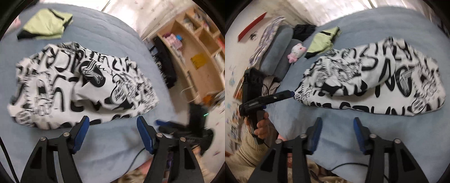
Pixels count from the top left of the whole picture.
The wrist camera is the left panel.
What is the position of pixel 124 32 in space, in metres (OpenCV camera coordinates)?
(0.125, -0.657, 0.719)

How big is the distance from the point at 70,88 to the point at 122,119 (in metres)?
0.209

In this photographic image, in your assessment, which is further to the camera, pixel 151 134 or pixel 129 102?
pixel 129 102

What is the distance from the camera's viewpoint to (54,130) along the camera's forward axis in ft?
0.591

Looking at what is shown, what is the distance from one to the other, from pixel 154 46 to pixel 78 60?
131.0 centimetres

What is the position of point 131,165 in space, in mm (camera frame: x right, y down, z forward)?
(71, 262, 238)

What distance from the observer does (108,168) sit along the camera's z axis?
0.207 metres

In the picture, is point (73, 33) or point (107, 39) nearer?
point (73, 33)

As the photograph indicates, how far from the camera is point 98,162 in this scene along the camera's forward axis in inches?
7.89

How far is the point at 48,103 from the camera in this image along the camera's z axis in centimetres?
18.9

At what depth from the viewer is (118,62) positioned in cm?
38.9

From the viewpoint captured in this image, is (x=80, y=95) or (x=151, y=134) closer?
(x=151, y=134)

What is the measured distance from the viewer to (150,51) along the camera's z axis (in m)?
1.166

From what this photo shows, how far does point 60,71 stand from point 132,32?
1.072 metres

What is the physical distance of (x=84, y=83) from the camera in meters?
0.252

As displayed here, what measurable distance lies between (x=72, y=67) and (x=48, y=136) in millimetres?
233

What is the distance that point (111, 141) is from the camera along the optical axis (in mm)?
257
